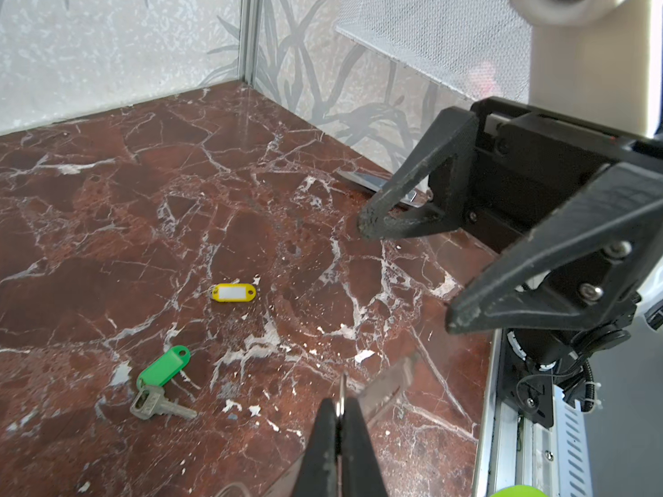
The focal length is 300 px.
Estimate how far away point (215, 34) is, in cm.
67.1
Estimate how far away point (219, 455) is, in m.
0.261
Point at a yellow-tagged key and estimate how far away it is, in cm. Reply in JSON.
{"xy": [227, 293], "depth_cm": 35.7}
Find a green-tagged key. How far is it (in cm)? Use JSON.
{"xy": [173, 360], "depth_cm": 29.5}
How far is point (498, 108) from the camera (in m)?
0.163
